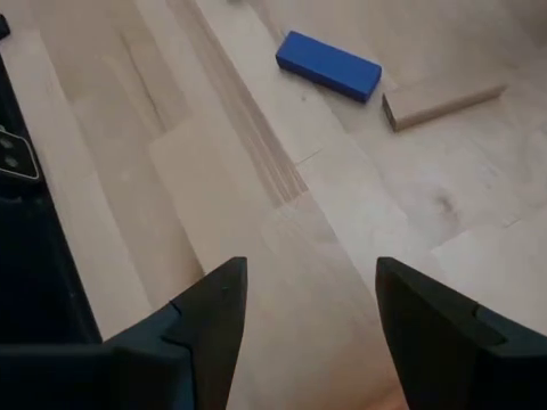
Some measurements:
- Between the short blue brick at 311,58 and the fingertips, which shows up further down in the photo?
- The fingertips
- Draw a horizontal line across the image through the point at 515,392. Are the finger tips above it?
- Yes
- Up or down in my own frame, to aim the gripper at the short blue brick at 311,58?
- Up
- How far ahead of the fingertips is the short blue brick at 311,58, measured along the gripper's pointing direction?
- Roughly 194 mm
